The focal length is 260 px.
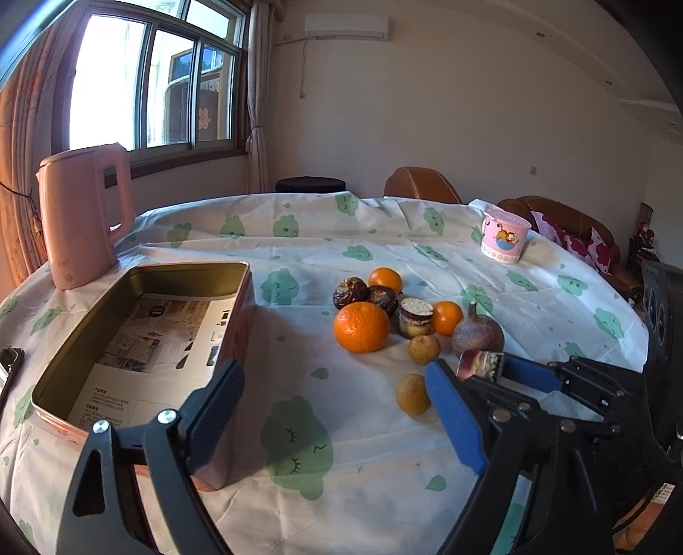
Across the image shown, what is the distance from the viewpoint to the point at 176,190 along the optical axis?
4.279 ft

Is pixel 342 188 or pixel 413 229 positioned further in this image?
pixel 342 188

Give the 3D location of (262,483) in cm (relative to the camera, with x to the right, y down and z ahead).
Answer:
(-4.0, 10.8, 11.5)

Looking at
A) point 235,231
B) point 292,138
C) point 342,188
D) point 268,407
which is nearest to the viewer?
point 268,407

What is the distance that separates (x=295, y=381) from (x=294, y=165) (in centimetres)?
256.3

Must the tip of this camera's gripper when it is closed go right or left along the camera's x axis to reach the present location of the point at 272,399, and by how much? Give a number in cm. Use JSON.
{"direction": "left", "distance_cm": 4.3}

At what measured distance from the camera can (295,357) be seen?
8.07 inches

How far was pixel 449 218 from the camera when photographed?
0.487 metres

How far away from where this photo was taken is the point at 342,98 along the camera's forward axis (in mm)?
1965

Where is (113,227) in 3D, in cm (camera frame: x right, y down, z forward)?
(-37.8, -11.1, 31.9)

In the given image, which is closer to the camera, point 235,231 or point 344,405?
point 344,405

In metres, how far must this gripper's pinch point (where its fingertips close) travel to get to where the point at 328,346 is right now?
0.089

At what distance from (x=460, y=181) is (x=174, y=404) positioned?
2.757 m

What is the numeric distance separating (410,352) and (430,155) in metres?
2.530

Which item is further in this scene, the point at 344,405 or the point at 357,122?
the point at 357,122

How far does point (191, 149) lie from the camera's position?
4.673 ft

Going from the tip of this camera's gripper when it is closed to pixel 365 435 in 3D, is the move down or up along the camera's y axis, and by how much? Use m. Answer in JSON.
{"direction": "down", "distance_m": 0.057}

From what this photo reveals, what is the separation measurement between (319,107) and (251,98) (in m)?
0.666

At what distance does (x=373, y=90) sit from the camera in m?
1.886

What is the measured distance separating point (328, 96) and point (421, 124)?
36.49 inches

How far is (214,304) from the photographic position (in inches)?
10.00

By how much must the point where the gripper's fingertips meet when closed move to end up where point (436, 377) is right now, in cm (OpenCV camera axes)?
(4.4, 0.1, -3.0)

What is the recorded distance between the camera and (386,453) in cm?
13.7

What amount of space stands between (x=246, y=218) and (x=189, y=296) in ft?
0.664

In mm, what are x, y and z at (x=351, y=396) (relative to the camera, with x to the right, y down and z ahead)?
(13, 74, 176)

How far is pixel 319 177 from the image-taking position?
226.6cm

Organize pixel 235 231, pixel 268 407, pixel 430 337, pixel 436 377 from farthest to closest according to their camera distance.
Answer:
pixel 235 231 > pixel 430 337 > pixel 268 407 > pixel 436 377
